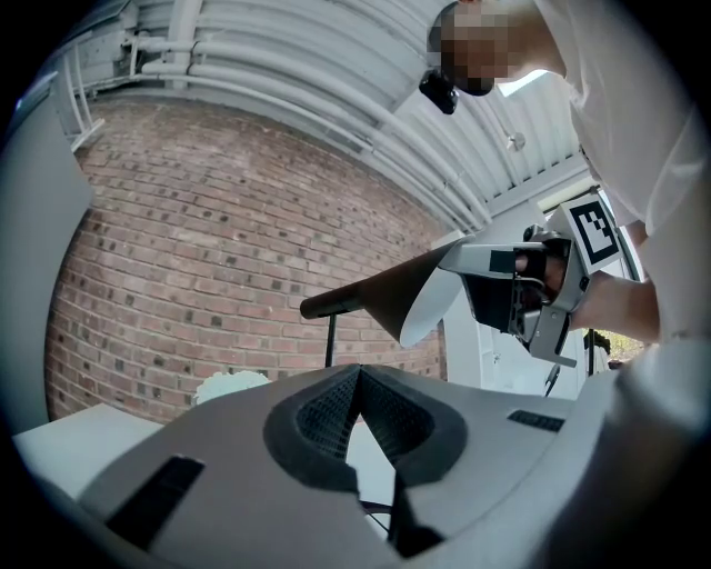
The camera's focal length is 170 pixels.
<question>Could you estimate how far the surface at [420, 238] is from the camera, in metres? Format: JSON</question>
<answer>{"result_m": 1.45}</answer>
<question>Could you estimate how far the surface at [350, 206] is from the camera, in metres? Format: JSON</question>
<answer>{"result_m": 1.04}</answer>
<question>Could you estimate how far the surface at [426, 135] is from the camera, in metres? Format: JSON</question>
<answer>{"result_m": 1.32}</answer>
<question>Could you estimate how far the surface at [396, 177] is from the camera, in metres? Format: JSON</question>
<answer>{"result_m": 1.49}</answer>
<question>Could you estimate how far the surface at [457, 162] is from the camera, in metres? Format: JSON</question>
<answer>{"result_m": 1.59}</answer>
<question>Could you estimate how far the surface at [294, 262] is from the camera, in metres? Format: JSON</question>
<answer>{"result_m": 0.72}</answer>
